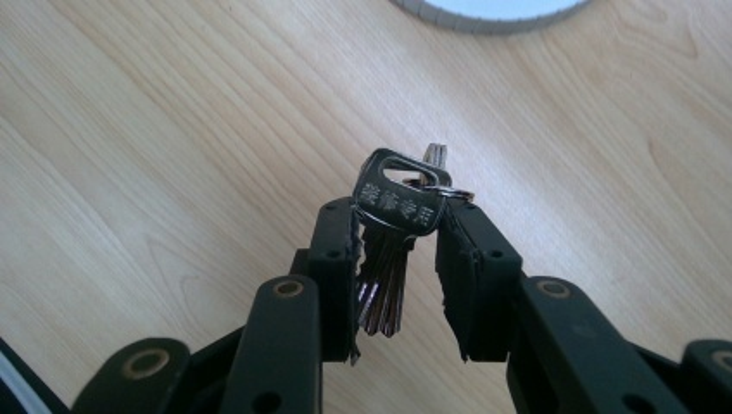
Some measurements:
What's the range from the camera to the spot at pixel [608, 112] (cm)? 20
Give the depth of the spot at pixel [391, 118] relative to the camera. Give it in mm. 204
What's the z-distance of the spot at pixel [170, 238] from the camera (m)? 0.21
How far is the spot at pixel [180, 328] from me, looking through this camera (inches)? 8
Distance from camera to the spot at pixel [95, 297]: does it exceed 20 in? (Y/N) N
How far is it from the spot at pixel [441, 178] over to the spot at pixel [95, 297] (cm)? 21
